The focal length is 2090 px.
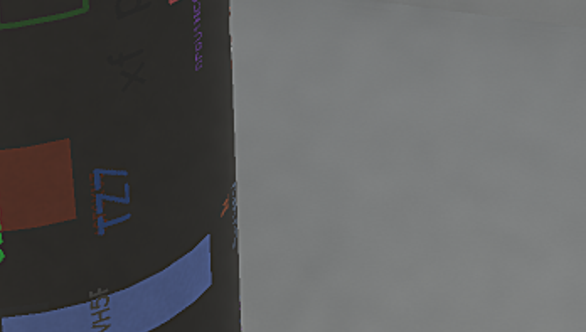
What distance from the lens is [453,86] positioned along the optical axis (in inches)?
17.65

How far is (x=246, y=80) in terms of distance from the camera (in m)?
0.452

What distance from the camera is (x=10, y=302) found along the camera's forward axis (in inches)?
10.18

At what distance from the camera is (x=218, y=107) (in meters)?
0.269
